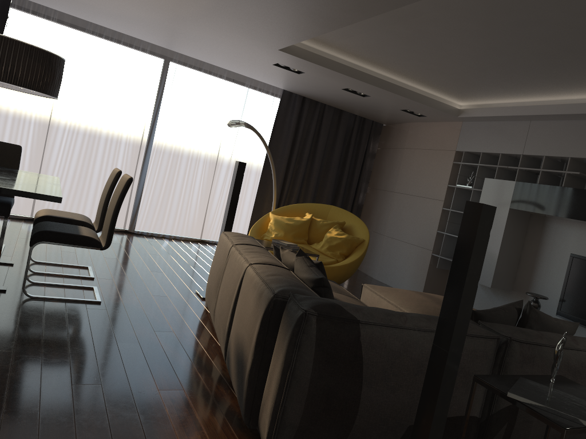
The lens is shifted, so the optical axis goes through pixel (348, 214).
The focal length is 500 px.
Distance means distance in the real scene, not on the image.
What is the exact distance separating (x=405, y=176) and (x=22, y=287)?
5.26 m

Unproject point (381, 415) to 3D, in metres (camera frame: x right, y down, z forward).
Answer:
(0.15, 0.89, 2.21)

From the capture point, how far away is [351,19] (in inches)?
151

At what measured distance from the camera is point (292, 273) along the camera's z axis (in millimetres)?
2994

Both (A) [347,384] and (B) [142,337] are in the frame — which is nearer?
(A) [347,384]

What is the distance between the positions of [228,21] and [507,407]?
393 centimetres

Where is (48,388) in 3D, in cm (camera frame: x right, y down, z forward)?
(-139, 81, 234)

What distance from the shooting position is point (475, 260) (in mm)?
1912

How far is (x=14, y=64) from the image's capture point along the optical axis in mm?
3397

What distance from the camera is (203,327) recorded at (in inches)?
146

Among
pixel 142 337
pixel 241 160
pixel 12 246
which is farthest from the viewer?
pixel 241 160

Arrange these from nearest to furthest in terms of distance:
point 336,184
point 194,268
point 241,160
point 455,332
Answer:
point 455,332, point 194,268, point 241,160, point 336,184

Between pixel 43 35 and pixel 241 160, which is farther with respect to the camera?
pixel 241 160

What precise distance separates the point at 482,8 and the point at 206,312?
10.3 ft

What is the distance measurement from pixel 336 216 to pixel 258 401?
441 cm

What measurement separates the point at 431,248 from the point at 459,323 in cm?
502

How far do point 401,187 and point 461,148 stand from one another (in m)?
1.29

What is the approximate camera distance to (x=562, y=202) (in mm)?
5298

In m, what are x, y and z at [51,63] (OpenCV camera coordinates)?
(-2.13, -1.09, 3.62)

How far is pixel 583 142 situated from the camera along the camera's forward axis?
5206 millimetres

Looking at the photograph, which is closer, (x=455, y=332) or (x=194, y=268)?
(x=455, y=332)

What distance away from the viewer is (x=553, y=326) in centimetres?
296

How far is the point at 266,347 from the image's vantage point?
7.76ft
